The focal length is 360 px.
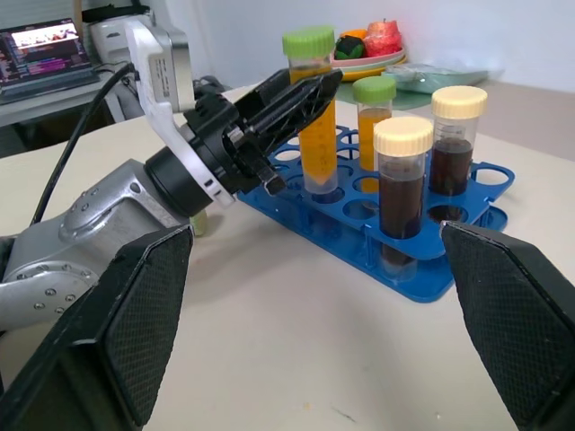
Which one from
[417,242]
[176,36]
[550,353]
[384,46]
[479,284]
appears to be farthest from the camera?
[384,46]

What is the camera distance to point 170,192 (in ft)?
0.707

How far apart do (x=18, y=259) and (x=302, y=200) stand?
190mm

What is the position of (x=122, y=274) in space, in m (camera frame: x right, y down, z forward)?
(-0.031, 0.011, 0.068)

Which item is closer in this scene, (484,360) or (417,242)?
(484,360)

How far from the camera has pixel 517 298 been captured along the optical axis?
0.068m

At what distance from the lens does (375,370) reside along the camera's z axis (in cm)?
20.6

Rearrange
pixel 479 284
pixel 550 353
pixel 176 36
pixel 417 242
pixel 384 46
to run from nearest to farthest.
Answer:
pixel 550 353, pixel 479 284, pixel 176 36, pixel 417 242, pixel 384 46

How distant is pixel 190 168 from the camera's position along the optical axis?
205 mm

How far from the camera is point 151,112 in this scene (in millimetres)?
187

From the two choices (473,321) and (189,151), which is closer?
(473,321)

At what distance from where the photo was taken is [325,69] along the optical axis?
0.226 meters

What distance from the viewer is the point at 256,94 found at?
0.845 feet

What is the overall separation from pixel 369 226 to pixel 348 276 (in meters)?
0.055

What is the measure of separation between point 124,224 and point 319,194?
146 mm

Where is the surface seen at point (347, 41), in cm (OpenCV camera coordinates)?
(12.9, -35.0, 70.3)

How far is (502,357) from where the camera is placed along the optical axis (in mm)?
73

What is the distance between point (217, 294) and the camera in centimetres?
27.5

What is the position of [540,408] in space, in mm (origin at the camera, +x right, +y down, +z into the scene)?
(46, 34, 62)

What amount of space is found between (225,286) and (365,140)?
165mm

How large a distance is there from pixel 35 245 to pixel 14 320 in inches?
1.67

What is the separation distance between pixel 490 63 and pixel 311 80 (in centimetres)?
55.8

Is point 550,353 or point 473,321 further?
point 473,321
